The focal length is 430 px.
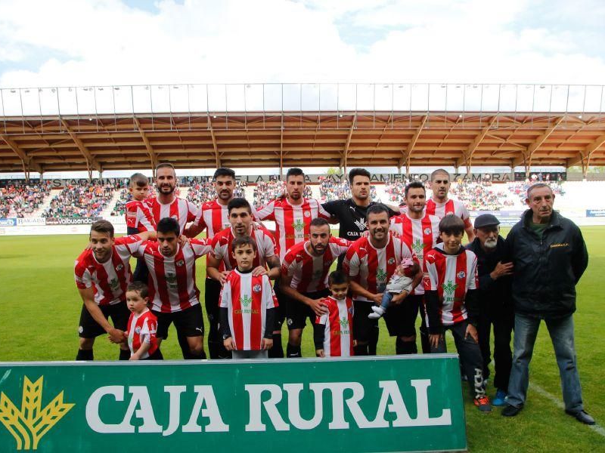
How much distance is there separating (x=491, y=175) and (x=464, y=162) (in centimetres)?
375

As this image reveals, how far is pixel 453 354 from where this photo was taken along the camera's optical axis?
121 inches

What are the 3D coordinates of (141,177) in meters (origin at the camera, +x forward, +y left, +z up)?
(6.11, 2.32, 0.72)

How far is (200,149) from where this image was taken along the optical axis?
38169mm

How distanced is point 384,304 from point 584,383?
2325mm

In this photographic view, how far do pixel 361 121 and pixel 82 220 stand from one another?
23.6m

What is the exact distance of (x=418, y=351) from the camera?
5.62 m

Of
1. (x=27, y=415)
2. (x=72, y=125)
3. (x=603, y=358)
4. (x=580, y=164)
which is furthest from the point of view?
(x=580, y=164)

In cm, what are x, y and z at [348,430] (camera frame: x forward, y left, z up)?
(294, -31, -141)

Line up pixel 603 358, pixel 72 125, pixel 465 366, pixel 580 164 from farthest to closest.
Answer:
pixel 580 164 > pixel 72 125 > pixel 603 358 > pixel 465 366

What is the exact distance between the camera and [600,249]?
16210mm

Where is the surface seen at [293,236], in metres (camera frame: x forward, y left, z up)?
(5.33, 0.11, -0.13)

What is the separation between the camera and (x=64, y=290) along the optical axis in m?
9.83

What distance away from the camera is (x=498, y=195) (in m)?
39.6

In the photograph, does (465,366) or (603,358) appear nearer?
(465,366)

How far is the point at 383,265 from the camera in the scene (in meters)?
4.37

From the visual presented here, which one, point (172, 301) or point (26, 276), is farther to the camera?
point (26, 276)

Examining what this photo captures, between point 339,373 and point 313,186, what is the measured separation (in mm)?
40365

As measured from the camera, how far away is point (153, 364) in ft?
9.47

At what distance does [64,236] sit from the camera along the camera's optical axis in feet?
91.3

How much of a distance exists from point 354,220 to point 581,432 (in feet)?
9.13

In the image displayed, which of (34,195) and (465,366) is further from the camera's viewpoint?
(34,195)

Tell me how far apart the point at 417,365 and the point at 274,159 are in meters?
38.5
